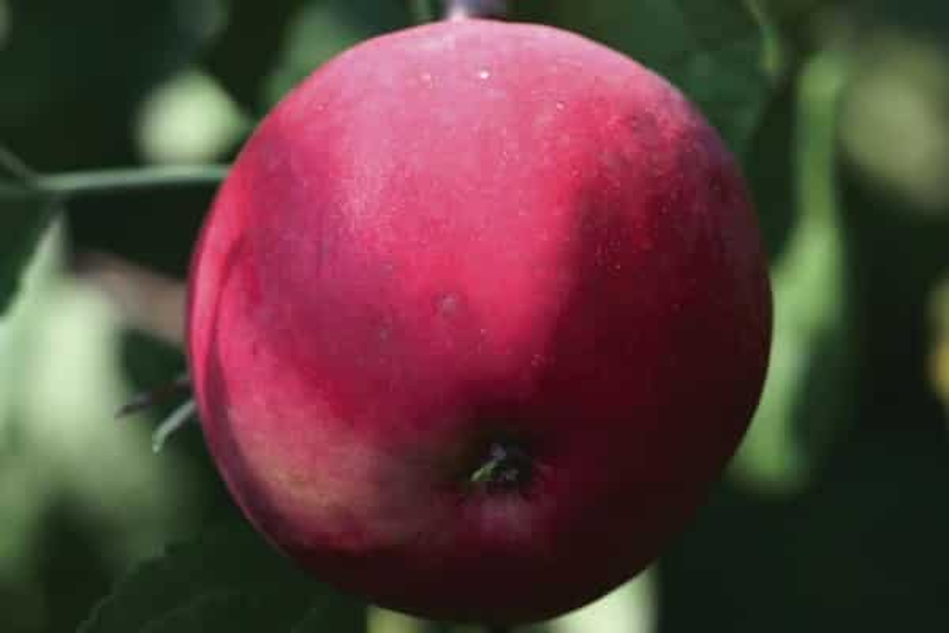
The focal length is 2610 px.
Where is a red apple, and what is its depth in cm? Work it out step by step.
Position in the image: (478, 320)
Opposite edges: (383, 600), (573, 35)
Apparent size = sqrt((573 - 383)^2 + (600 - 35)^2) = 596 px
Actual size: about 7.3 cm
Distance = focal length * actual size / apparent size = 2610 * 7.3 / 596 = 32.0 cm
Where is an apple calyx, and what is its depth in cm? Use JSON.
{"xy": [503, 469], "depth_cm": 32.0}
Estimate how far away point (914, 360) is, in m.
0.479
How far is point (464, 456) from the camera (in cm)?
31.8
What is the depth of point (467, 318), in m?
0.311
